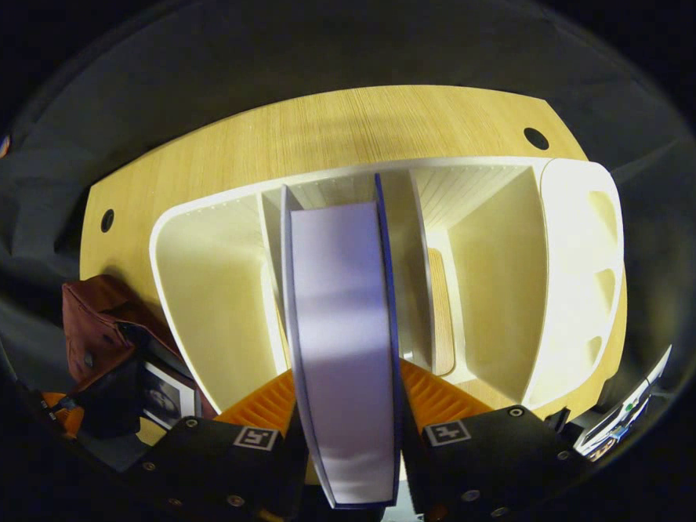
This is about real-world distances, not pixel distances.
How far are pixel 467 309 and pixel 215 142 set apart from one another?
18.46 inches

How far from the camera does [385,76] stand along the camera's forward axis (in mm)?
299

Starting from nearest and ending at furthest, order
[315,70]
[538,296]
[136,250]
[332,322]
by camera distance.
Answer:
1. [332,322]
2. [538,296]
3. [315,70]
4. [136,250]

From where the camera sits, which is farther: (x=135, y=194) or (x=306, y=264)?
(x=135, y=194)

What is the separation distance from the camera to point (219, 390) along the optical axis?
0.167 metres

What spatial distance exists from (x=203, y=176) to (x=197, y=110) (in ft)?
0.438

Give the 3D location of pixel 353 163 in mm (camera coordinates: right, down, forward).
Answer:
(8, -153, 324)

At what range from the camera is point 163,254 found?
140 millimetres

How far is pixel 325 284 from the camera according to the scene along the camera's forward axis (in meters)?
0.091

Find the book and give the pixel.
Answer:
[342, 348]

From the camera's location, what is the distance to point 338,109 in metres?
0.337

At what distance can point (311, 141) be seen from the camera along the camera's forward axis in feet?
1.085

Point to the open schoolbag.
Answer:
(99, 324)

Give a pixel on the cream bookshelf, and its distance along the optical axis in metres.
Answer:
(506, 285), 0.169 metres

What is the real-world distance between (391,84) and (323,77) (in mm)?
132

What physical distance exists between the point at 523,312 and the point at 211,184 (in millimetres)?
418

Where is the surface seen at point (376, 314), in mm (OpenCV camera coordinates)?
(11, 22, 90)

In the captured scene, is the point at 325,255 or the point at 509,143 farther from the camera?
the point at 509,143

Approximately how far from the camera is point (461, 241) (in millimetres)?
252

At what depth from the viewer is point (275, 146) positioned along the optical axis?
0.331 metres
